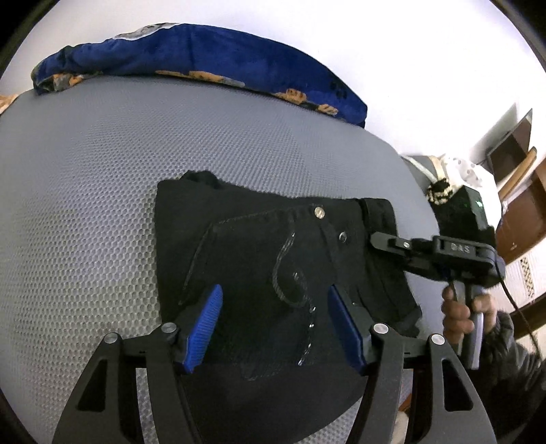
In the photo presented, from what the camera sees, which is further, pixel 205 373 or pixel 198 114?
pixel 198 114

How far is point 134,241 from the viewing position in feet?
0.483

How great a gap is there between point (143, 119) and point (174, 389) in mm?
290

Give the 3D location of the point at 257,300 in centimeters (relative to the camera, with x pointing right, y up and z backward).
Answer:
(-1.1, -4.4, -12.5)

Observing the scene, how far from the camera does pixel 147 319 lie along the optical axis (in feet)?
0.406

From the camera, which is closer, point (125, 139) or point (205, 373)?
point (205, 373)

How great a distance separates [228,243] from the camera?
0.134 m

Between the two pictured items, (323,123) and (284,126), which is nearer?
(284,126)

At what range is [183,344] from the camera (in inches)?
2.55

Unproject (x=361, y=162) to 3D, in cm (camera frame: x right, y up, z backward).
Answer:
(17.9, 13.8, -39.0)

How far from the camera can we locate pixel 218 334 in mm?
112

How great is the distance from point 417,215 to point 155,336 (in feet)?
1.740

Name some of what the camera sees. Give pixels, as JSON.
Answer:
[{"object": "green light", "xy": [479, 204]}, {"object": "grey mesh mattress", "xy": [102, 171]}]

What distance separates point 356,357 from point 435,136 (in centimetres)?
101.3

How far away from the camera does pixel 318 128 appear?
0.381 metres

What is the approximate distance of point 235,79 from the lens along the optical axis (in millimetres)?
308

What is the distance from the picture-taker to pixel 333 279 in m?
0.148

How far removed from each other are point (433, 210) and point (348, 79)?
0.563 meters
